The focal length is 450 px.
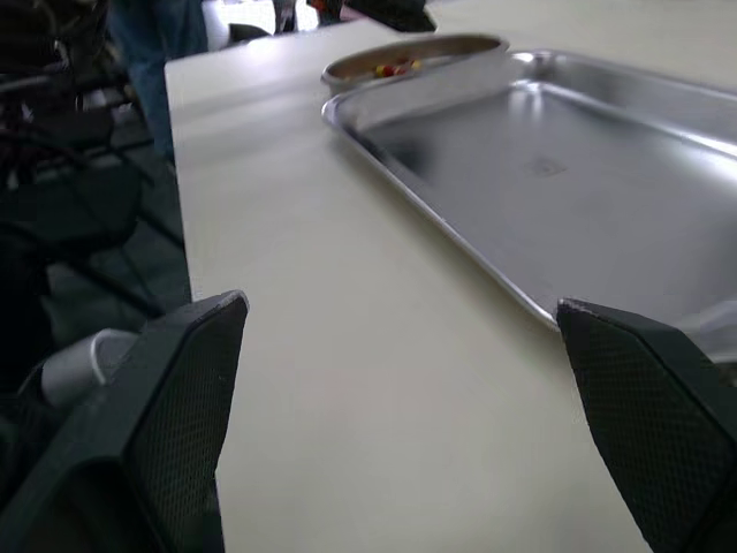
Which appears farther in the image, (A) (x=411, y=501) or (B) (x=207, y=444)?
(A) (x=411, y=501)

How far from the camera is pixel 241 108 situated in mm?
427

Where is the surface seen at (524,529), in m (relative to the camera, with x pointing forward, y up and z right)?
(0.099, -0.056, 0.034)

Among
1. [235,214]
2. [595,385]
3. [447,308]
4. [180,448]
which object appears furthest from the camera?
[235,214]

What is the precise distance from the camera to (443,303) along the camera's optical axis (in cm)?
18.3

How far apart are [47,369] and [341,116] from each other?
327mm

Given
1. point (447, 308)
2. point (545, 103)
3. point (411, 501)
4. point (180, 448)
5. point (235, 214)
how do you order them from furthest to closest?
point (545, 103) → point (235, 214) → point (447, 308) → point (411, 501) → point (180, 448)

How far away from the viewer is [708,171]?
23.3 cm

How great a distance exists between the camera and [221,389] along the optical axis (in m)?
0.08

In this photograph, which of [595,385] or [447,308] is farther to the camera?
[447,308]

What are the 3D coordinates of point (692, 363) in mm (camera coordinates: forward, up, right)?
(67, -13, 49)

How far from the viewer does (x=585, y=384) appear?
90 millimetres

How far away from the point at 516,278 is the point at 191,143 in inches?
12.36

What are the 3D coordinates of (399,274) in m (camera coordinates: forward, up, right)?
(0.202, 0.001, 0.013)

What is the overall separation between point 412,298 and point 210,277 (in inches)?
4.06

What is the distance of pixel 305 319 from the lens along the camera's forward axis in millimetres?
187

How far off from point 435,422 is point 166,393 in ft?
0.32

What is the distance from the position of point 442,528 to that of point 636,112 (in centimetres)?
28.7

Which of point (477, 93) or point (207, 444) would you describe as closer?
point (207, 444)

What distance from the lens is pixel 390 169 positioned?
0.775 feet

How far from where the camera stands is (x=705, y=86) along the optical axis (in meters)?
0.26

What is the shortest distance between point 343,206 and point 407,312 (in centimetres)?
9.7

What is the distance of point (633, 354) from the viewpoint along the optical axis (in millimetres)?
74
